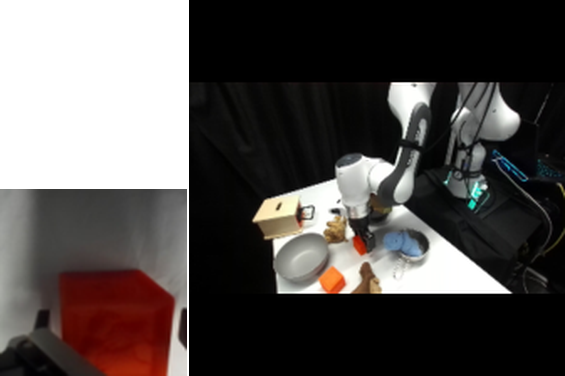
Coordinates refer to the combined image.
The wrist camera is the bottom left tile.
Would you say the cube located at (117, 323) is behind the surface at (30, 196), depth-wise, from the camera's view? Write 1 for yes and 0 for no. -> 0
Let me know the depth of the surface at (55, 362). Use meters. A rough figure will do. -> 0.09 m
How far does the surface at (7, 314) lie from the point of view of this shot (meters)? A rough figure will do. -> 0.17 m
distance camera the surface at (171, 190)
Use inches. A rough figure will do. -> 6 in
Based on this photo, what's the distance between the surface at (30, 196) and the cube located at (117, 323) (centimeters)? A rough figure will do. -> 9 cm
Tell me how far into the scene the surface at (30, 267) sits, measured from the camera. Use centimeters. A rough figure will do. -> 16 cm
